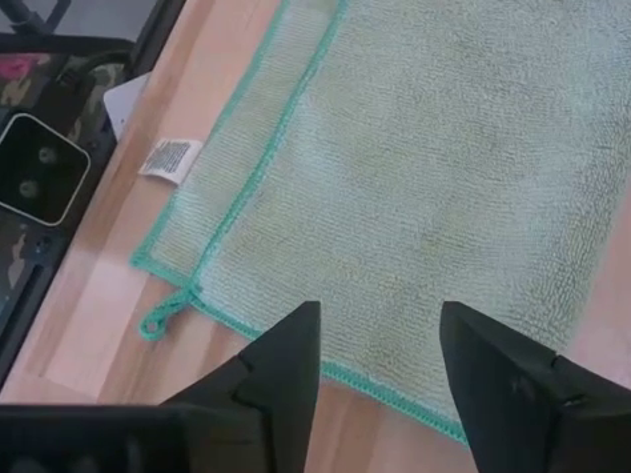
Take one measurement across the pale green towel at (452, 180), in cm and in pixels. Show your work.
Physical size: about 19.0 cm
Opposite edges: (228, 102), (606, 234)
Size in pixels = sqrt((606 - 228)^2 + (234 - 102)^2) = 400 px
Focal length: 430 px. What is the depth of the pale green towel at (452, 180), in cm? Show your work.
Depth = focal length * physical size / size in pixels = 430 * 19.0 / 400 = 20.4 cm
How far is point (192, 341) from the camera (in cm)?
19.3
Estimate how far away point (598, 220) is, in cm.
17.0
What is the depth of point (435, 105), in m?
0.204
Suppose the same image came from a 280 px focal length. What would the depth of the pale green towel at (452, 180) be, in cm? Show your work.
Depth = focal length * physical size / size in pixels = 280 * 19.0 / 400 = 13.3 cm
